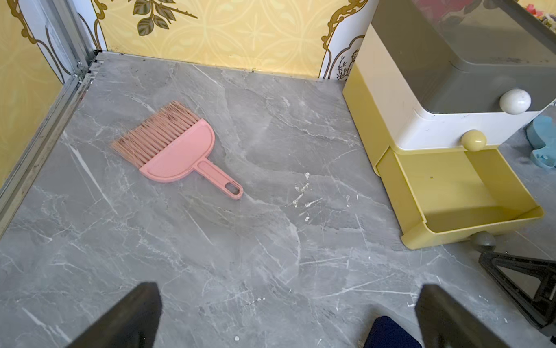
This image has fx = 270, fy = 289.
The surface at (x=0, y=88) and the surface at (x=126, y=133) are 0.16 meters apart.
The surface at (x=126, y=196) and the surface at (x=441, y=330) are 0.39 meters apart.
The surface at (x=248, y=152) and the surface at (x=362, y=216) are 0.20 meters apart.
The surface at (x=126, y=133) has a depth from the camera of 0.43 meters.
